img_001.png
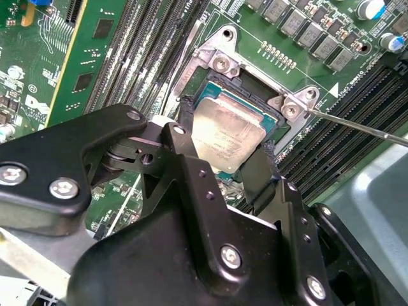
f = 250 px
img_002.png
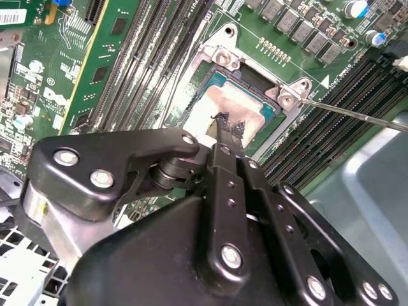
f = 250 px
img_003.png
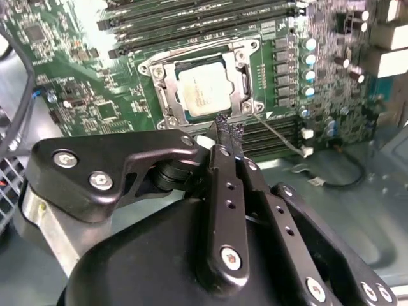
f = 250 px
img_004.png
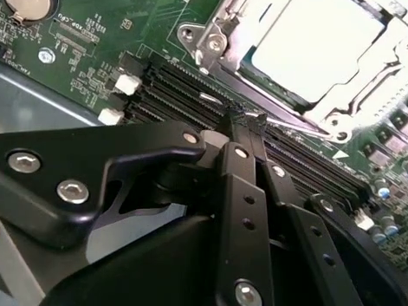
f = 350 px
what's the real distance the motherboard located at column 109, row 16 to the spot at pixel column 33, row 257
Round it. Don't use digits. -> five inches
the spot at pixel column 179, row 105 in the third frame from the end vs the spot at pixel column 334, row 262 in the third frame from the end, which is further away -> the spot at pixel column 179, row 105 in the third frame from the end
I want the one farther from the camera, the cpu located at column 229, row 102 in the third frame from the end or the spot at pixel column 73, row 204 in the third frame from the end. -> the cpu located at column 229, row 102 in the third frame from the end
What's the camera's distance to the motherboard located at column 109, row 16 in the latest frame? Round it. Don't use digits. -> six inches
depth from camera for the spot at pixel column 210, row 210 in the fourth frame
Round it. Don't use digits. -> four inches
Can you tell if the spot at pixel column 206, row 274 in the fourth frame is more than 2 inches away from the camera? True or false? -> true
